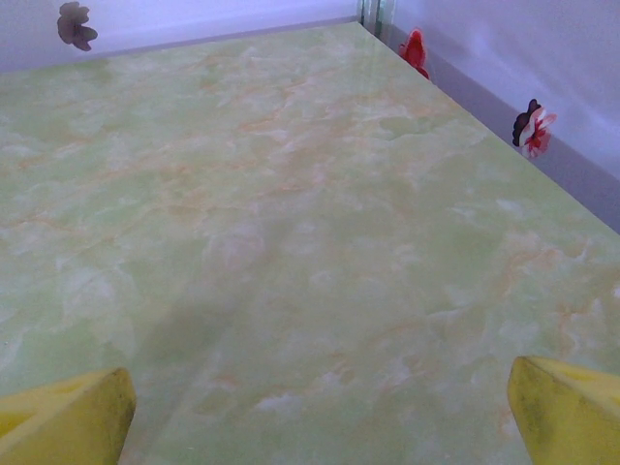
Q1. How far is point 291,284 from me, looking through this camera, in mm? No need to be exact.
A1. 190

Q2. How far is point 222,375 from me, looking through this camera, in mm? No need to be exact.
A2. 158

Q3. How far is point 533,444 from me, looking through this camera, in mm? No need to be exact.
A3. 85

